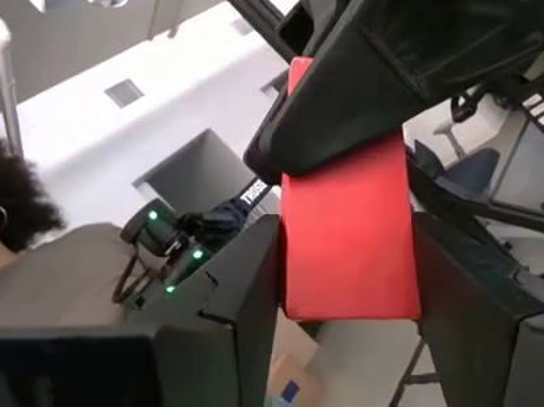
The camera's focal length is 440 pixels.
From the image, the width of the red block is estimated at 2.8 cm.
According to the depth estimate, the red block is 10.1 cm from the camera.
